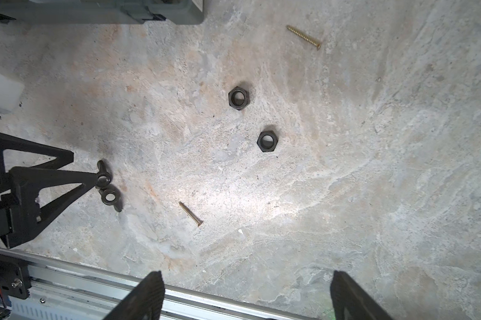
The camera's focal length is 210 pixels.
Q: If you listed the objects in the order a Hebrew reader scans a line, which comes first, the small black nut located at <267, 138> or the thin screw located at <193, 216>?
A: The small black nut
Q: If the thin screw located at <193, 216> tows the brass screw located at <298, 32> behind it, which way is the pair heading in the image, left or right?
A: Left
